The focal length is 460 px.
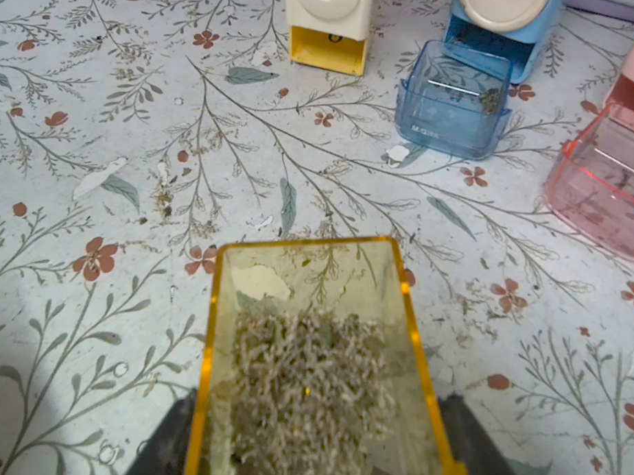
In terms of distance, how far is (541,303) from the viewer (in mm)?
199

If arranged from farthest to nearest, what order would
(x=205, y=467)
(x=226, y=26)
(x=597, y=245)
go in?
(x=226, y=26) → (x=597, y=245) → (x=205, y=467)

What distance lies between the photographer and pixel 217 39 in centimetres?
29.8

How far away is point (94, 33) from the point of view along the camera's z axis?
11.79 inches

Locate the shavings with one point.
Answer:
[302, 391]

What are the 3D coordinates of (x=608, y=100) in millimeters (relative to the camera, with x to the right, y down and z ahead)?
(169, -75, 258)

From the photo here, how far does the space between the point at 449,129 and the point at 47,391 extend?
202 mm

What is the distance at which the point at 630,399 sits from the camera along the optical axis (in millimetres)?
179

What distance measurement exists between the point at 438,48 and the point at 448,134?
0.088 metres

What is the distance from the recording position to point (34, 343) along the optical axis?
0.606 feet

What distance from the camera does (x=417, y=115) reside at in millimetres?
233

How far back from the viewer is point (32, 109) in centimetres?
25.7

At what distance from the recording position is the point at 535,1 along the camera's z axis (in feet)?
0.729

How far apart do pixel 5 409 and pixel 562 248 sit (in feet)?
0.762

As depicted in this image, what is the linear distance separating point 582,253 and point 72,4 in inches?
14.17

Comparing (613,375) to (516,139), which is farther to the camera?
(516,139)

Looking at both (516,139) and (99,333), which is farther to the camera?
(516,139)

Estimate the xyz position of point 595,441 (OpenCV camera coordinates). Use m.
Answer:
(0.097, 0.065, 0.170)
